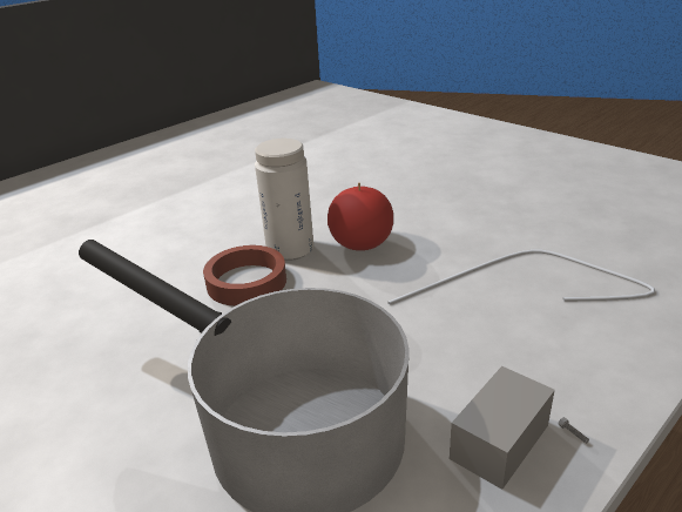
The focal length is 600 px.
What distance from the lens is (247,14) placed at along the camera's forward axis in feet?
4.16

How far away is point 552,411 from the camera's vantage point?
52.2 centimetres

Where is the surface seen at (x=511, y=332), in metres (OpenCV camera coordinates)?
(0.174, 0.079, 0.615)

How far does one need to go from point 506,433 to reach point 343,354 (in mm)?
169

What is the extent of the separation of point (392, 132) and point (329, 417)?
721 mm

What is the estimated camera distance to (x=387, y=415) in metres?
0.42

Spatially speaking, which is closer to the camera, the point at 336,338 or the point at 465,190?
the point at 336,338

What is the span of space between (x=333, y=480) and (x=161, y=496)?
0.480 feet

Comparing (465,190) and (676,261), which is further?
(465,190)

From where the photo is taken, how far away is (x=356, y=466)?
1.390 ft

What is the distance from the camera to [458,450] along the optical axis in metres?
0.47

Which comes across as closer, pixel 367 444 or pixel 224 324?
pixel 367 444

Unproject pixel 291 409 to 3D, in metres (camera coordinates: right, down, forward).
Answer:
(-0.044, 0.137, 0.533)

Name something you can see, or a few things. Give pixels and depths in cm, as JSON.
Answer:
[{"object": "pot", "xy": [290, 388], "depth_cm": 55.6}, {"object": "jar", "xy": [284, 197], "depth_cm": 70.4}]

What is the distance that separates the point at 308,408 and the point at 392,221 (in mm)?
294

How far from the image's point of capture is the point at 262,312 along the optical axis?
0.53m

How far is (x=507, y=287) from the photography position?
0.68m

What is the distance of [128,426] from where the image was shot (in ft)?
1.74
